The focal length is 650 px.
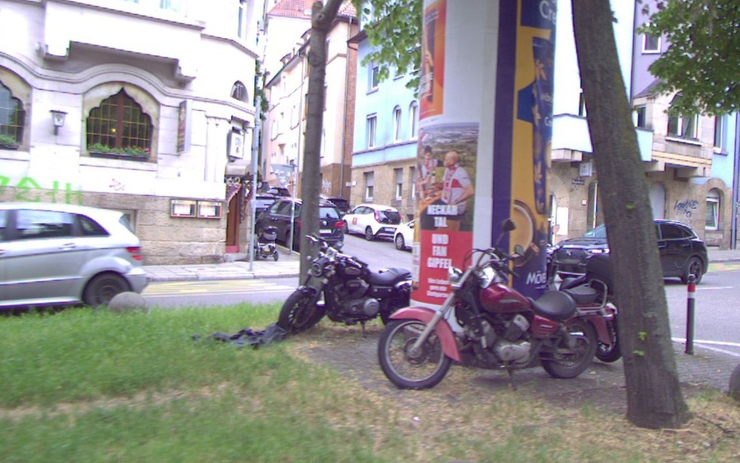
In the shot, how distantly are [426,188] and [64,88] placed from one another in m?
13.1

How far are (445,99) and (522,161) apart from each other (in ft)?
3.02

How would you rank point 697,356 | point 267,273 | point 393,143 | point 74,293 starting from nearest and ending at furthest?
point 697,356, point 74,293, point 267,273, point 393,143

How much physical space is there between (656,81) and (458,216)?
82.3 inches

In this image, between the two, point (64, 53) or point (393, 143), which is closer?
point (64, 53)

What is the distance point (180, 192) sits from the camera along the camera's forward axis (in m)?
17.7

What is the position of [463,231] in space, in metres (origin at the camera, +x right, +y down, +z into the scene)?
(0.87, 0.00, 6.06)

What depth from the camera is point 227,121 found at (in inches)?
741

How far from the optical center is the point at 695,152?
1084 inches

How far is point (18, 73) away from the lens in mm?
15644

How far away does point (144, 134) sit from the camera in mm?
17470

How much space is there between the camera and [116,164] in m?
16.8

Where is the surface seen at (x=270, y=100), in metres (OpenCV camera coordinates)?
(-9.42, -11.84, 61.54)

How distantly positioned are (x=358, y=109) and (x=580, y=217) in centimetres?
1645

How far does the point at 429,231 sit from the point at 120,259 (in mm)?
5551

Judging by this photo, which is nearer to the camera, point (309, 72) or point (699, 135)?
point (309, 72)

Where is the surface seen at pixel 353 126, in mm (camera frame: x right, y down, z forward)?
(-942, -5919, 38158)

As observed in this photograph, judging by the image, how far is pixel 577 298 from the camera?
18.4 ft

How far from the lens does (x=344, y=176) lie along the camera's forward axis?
138 ft

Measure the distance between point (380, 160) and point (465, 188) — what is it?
2896cm

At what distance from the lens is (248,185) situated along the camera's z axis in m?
16.5

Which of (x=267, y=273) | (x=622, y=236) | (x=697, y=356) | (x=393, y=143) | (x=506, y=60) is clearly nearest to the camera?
(x=622, y=236)

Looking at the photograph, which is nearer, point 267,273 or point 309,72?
point 309,72
